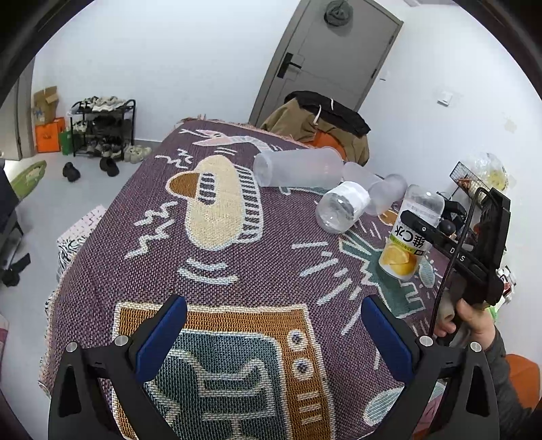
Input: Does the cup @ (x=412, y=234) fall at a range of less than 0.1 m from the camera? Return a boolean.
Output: false
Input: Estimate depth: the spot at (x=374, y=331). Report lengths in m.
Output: The depth is 0.090 m.
